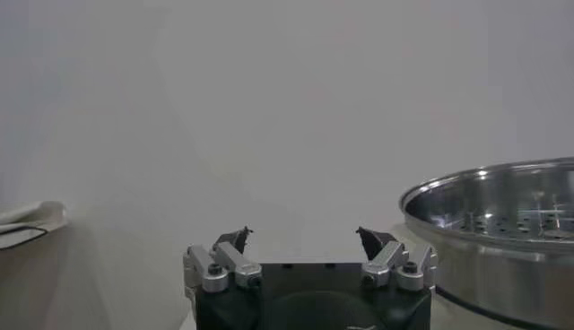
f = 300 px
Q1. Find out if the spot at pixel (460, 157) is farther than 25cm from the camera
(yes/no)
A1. yes

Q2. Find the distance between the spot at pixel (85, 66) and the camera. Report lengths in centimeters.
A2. 58.3cm

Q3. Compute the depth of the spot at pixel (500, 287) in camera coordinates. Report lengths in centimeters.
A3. 23.6cm

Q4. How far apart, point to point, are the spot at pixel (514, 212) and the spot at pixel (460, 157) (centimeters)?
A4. 22.7cm

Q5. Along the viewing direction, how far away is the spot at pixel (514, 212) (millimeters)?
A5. 406mm

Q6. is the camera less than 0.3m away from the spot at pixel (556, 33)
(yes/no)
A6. no

